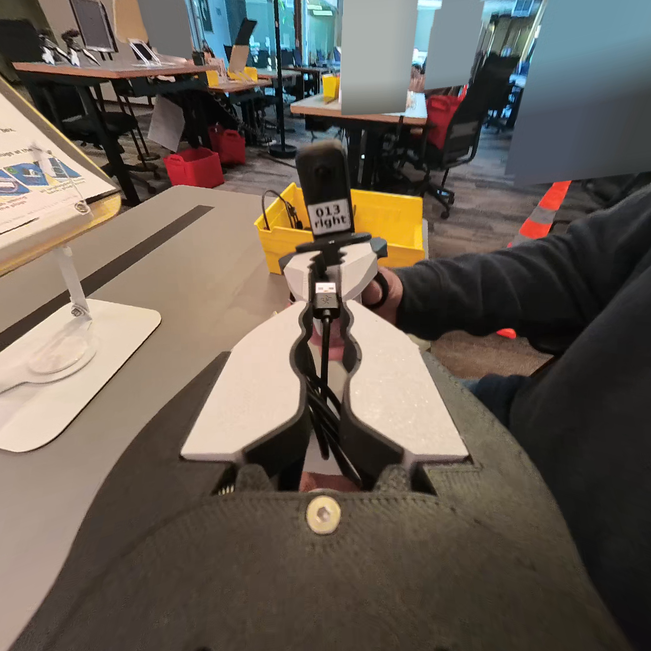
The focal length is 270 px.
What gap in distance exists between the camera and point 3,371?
0.348m

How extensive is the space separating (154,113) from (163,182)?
2.713 ft

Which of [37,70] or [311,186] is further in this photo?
[37,70]

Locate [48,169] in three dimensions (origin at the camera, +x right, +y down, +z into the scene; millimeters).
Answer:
(-311, -176, 307)

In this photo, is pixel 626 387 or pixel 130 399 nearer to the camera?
pixel 626 387

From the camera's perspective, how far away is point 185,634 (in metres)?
0.037

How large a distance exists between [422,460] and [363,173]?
3012 millimetres

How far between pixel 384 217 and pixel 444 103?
81.73 inches

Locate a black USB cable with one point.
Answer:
(327, 299)

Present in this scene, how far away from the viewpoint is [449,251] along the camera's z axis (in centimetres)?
200.9

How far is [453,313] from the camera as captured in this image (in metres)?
0.331

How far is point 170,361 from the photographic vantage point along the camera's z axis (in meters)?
0.377

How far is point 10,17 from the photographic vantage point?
463.2 cm

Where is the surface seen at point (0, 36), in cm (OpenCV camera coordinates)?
(-214.4, -190.5, 180.2)

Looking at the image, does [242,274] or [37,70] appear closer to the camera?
[242,274]

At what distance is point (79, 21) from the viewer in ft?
7.100

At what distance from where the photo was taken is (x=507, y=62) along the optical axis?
5.820 ft

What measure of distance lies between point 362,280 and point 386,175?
307.6 centimetres
